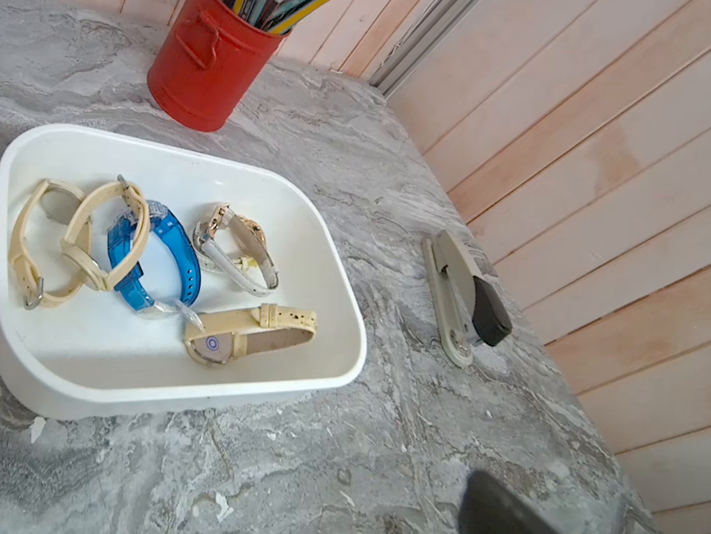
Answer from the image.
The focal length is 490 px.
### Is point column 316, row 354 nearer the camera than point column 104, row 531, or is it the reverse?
Point column 104, row 531

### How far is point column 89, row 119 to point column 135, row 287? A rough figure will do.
Approximately 16 cm

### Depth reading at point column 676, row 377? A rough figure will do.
Approximately 70 cm

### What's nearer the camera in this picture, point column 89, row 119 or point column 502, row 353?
Point column 89, row 119

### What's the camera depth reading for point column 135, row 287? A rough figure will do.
Approximately 29 cm

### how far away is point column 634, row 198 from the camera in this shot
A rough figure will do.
Approximately 70 cm

